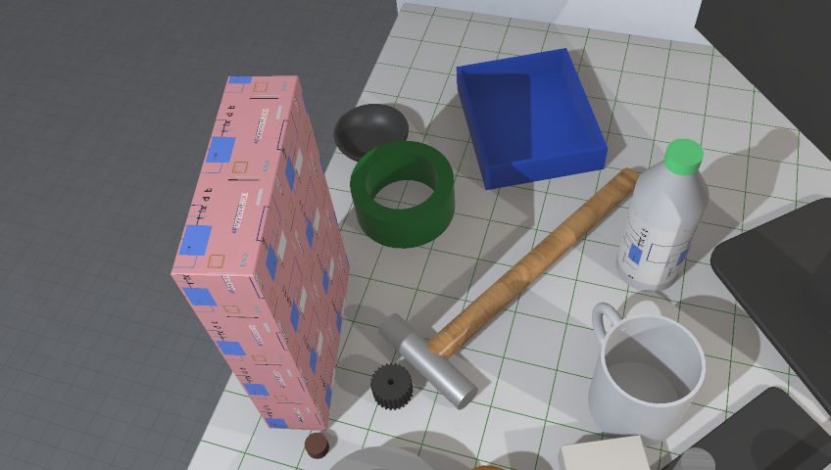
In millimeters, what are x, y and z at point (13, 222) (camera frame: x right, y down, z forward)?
(-986, -30, 1886)

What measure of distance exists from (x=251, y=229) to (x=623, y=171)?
1.535 ft

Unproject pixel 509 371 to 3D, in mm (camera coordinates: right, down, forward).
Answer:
(89, 130, 734)

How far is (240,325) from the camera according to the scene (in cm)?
54.6

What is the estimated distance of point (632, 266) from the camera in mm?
751

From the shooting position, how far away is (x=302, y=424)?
70.4cm

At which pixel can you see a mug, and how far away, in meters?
[645,373], 0.719 meters

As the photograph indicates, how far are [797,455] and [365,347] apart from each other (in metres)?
0.399

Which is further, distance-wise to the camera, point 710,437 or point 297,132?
point 710,437

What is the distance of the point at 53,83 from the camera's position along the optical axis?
215.9cm

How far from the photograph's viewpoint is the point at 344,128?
906 mm

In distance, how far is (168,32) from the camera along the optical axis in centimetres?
224.7

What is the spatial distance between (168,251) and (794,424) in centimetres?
145.6

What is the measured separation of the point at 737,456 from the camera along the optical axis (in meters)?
0.666

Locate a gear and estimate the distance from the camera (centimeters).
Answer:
[391, 386], 71.0 centimeters

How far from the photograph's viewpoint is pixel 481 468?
2.089 feet

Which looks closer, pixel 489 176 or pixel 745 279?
pixel 745 279

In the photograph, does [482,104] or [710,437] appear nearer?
[710,437]

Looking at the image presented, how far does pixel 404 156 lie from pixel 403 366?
0.792 feet
